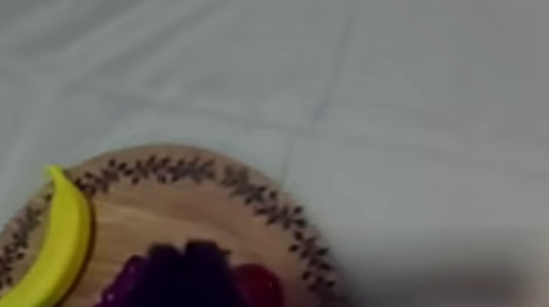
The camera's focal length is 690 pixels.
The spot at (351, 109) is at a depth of 527 millimetres.
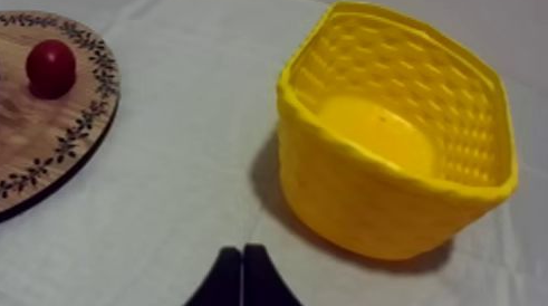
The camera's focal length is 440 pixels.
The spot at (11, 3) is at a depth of 456 millimetres.
